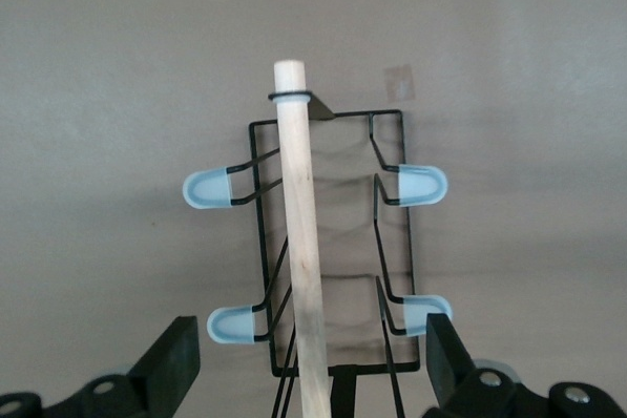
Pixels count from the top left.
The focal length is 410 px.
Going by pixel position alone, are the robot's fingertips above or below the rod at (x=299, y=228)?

Below

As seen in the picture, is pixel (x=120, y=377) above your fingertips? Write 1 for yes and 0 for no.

0

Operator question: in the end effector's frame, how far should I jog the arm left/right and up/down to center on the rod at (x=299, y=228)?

Left: 0.7 centimetres / up: 3.6 centimetres

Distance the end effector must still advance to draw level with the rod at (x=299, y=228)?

Approx. 1.7 centimetres

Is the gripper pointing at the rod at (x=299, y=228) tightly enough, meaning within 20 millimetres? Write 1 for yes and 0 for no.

0

